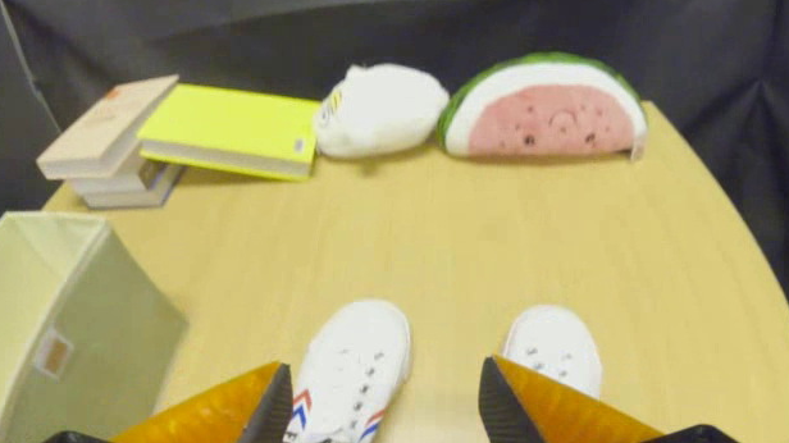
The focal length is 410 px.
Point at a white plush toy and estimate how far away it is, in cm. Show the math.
Position in the image: (382, 108)
Edge pixels: (318, 113), (445, 107)
Size in the image = sqrt((445 - 318)**2 + (113 - 107)**2) = 127 px
Real size ~ 16.4 cm
Distance = focal length * real size / size in the image = 410 * 16.4 / 127 = 52.9 cm
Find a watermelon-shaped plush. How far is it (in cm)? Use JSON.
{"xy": [547, 108], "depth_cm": 45.6}
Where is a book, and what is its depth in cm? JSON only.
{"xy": [223, 129], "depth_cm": 51.3}
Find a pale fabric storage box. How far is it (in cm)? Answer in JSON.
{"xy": [51, 338], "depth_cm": 20.3}
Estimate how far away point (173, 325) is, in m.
0.35
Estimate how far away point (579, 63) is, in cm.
43.8
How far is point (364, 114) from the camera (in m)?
0.50
